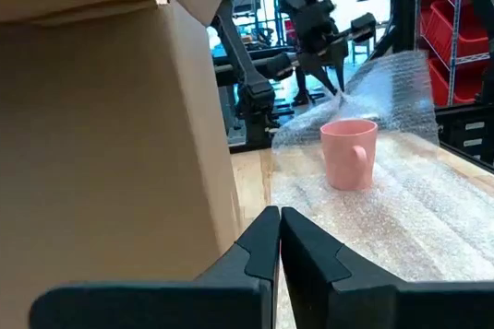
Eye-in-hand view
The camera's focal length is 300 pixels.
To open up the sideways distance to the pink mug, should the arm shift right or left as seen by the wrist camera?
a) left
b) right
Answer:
a) left
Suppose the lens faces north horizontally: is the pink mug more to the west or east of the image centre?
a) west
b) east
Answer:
b) east
